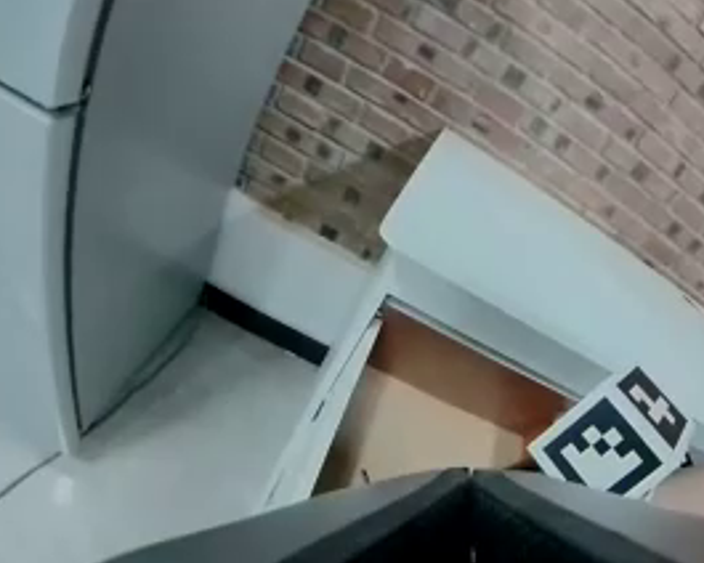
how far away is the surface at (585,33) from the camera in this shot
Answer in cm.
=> Approx. 63.7 cm.
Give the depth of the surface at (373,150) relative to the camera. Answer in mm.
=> Approx. 897 mm.
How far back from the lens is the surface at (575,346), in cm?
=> Approx. 36.6 cm.
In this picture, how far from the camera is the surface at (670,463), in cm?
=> Approx. 15.4 cm.
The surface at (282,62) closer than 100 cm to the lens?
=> Yep.
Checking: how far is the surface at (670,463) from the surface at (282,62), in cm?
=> Approx. 96.9 cm.
